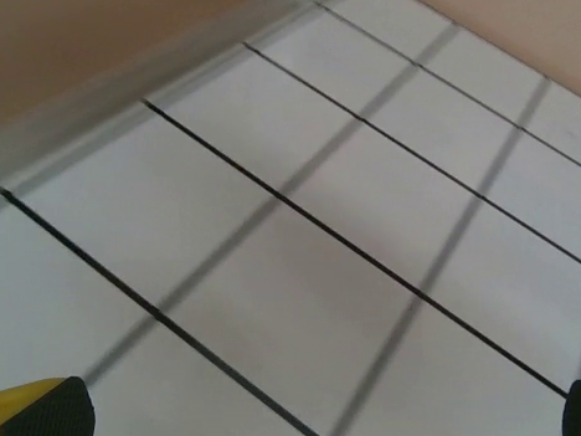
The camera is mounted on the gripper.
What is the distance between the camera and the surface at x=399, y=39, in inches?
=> 17.0
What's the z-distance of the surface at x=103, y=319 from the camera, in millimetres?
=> 231
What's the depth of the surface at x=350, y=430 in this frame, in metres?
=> 0.222
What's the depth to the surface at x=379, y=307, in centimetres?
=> 26.5
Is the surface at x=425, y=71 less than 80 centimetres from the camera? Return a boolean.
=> True
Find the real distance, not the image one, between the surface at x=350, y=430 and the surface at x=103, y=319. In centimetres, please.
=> 12.5
